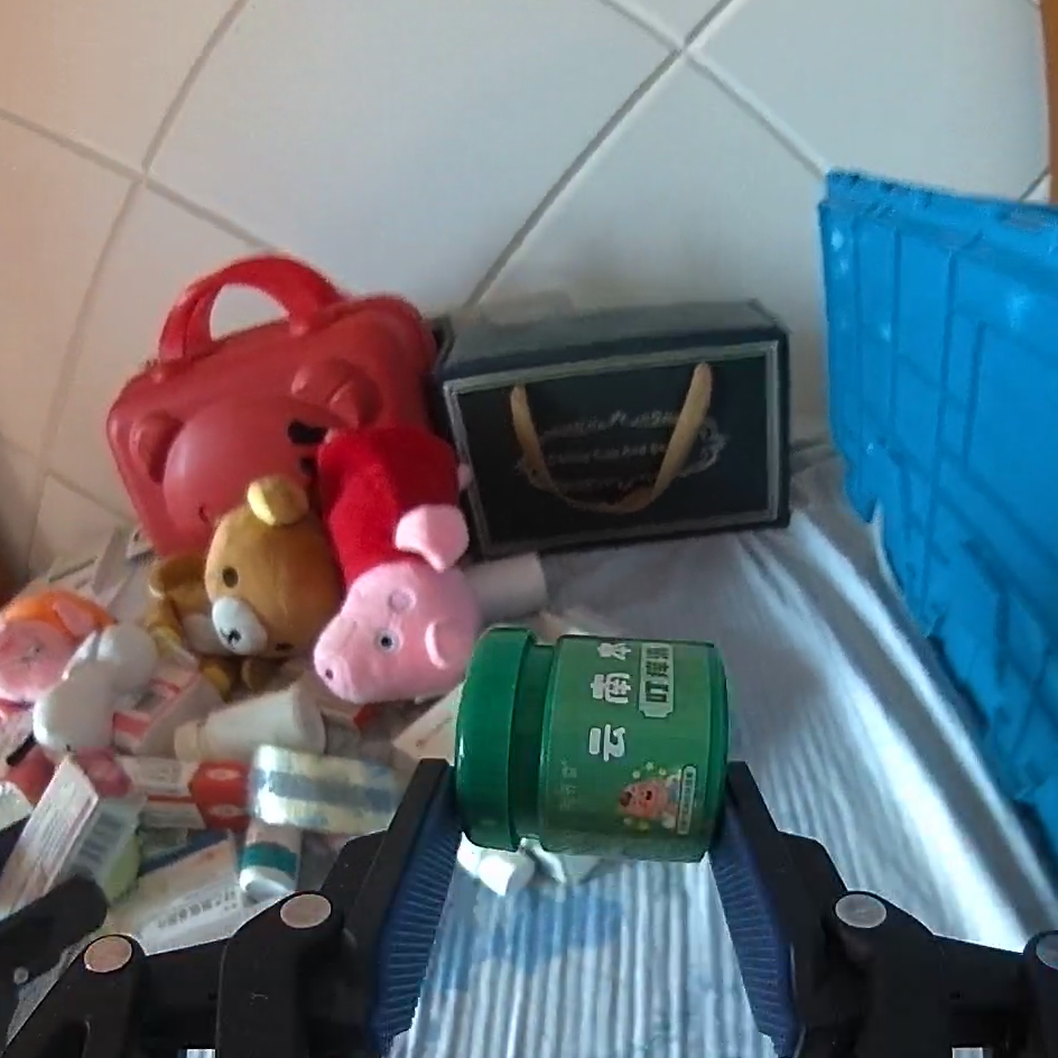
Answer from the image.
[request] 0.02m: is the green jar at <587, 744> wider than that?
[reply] Yep
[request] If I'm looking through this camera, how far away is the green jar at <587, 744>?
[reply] 105mm
